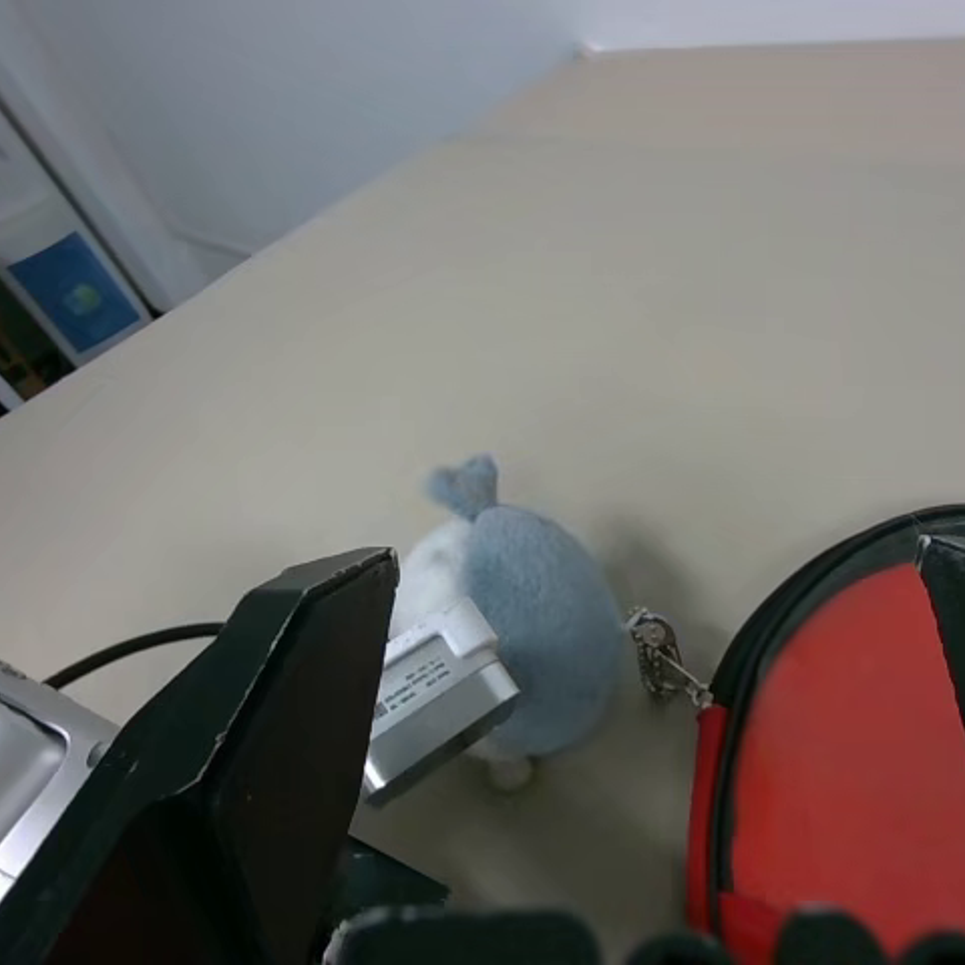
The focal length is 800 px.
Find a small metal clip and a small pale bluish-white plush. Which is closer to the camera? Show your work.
Small metal clip: at (664, 674), depth: about 25.3 cm
Small pale bluish-white plush: at (529, 577), depth: about 21.9 cm
Comparison: 21.9 < 25.3
Answer: small pale bluish-white plush
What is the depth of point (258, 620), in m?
0.07
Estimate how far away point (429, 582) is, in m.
0.22
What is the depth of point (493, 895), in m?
0.22
